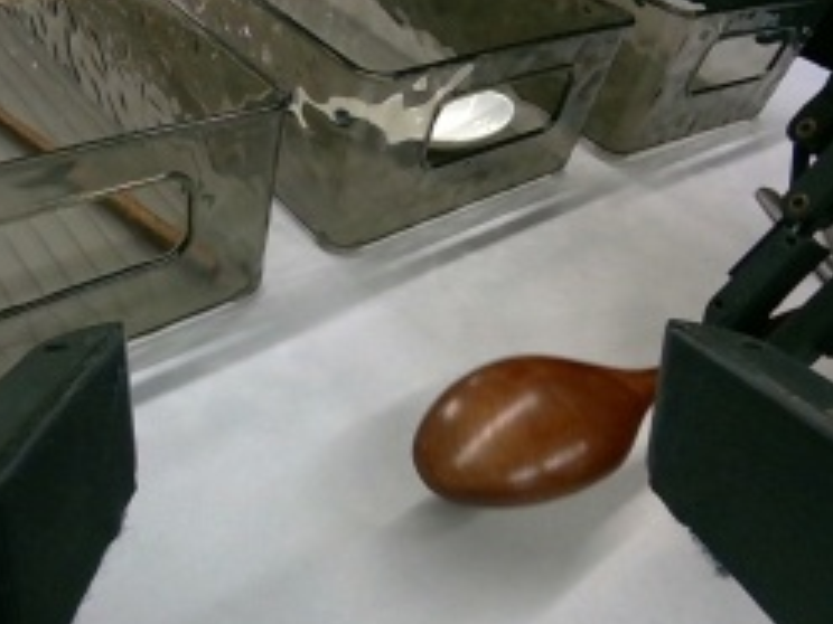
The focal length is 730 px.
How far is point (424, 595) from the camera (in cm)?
18.9
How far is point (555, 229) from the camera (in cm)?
32.1
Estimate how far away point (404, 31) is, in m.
0.42
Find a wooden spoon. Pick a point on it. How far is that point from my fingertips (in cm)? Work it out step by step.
Where the fingertips would meet: pixel (401, 354), depth ≈ 11.2 cm
Wooden spoon: pixel (525, 434), depth ≈ 18.4 cm
Forward = object depth - fingertip depth = 18.4 - 11.2 = 7.2 cm
Right of the fingertips ≈ 3.8 cm
Down from the fingertips ≈ 2.5 cm
Straight-line distance = sqrt(forward^2 + right^2 + down^2) = sqrt(7.2^2 + 3.8^2 + 2.5^2) = 8.5 cm
